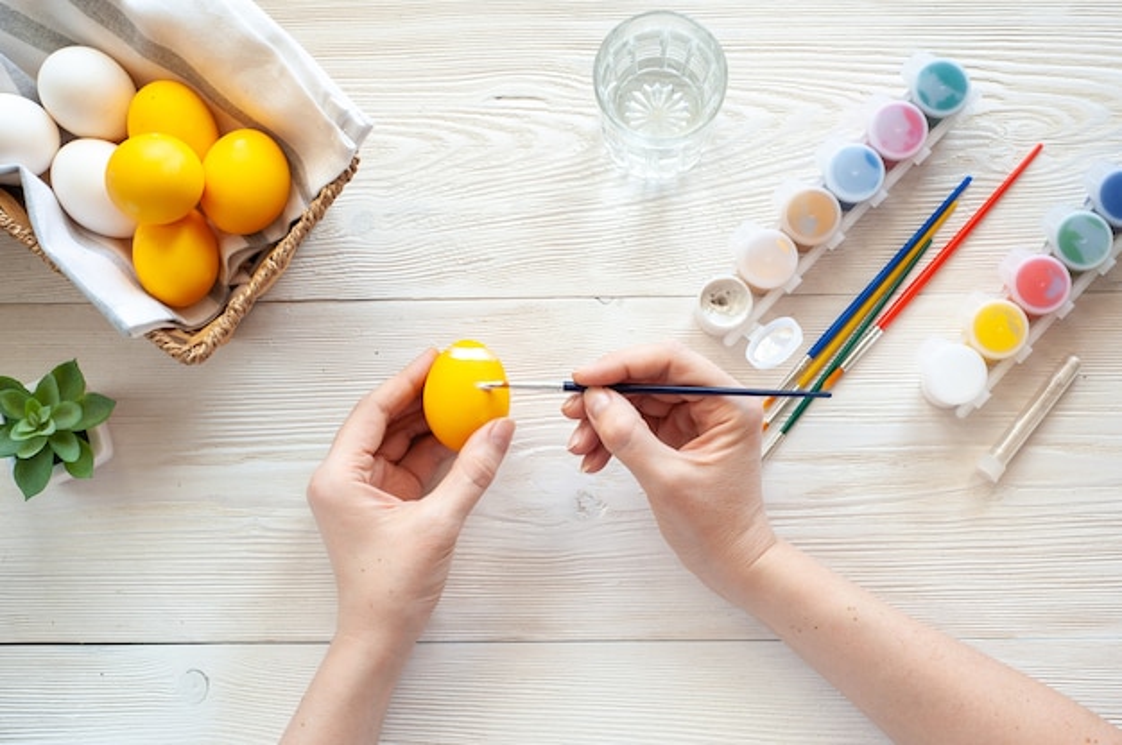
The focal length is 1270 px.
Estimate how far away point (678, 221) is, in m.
0.708
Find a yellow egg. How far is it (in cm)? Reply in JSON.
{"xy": [463, 393], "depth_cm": 63.3}
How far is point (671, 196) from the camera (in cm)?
71.0
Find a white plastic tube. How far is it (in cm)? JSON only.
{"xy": [1027, 419], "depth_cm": 69.8}
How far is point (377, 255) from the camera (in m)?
0.709
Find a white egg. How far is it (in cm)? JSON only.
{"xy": [86, 92], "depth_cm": 62.8}
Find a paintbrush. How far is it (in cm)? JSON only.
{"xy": [651, 387], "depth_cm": 63.8}
